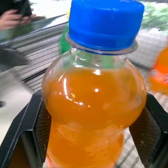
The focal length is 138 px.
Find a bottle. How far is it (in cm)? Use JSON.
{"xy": [93, 98], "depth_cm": 6.1}
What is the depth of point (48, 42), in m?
0.498
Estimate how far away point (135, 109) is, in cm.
6.5
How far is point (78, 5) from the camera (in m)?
0.052
